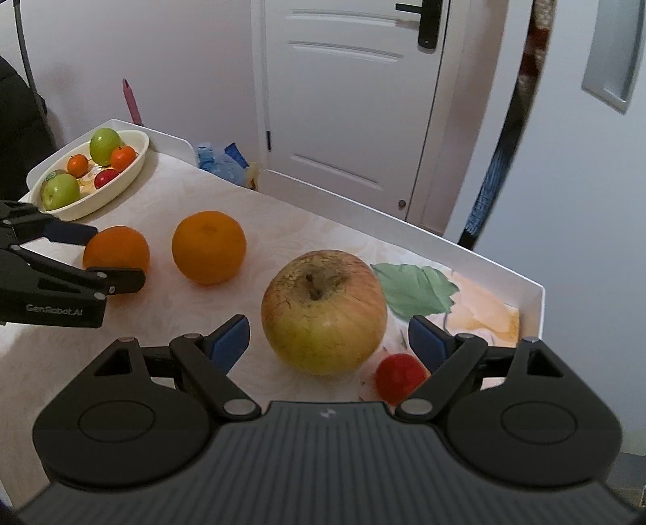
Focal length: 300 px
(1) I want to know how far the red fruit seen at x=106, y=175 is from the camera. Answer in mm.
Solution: 287mm
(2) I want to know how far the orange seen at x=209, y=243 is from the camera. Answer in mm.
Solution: 202mm
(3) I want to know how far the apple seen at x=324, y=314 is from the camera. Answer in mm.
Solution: 145mm
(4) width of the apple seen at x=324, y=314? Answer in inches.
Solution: 2.7in
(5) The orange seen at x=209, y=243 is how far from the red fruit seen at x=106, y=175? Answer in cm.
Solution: 22.2cm
